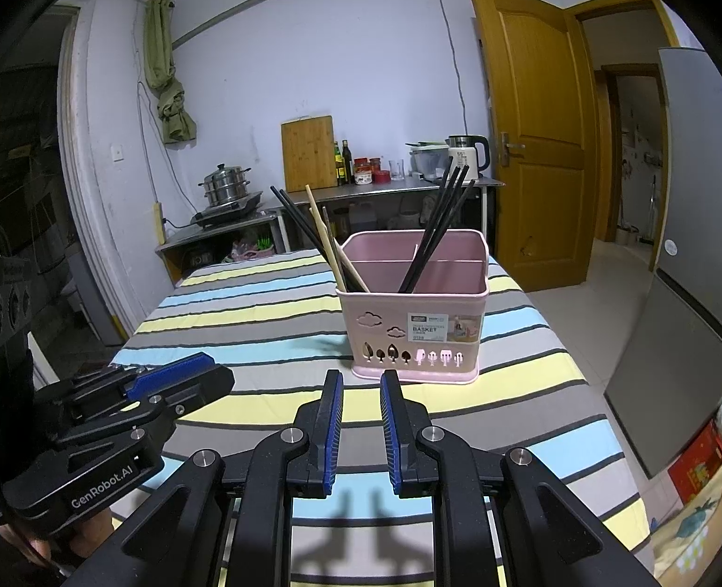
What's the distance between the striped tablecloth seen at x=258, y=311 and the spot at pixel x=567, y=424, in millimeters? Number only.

481

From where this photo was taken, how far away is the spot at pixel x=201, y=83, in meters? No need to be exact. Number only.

1.26

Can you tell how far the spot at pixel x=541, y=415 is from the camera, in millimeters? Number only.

224

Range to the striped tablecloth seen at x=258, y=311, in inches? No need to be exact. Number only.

19

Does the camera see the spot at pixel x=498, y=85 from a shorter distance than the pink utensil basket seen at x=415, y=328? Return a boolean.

false

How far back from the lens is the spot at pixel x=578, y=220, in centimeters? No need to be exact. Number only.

142

